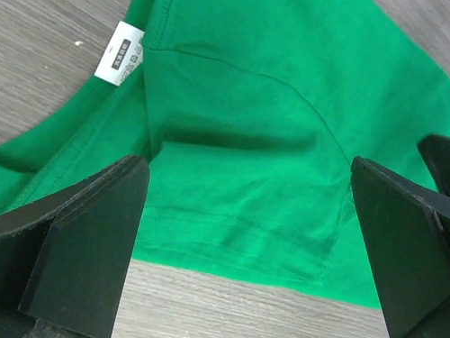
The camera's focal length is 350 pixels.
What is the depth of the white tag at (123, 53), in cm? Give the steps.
Physical size ~ 3.0 cm
Endpoints: (110, 82), (136, 29)
Size in the image = sqrt((136 - 110)**2 + (82 - 29)**2) = 59 px
Depth = focal length * physical size / size in the image = 350 * 3.0 / 59 = 17.8 cm
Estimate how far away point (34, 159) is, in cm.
17.2
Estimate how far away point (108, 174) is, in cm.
11.9
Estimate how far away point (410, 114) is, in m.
0.275
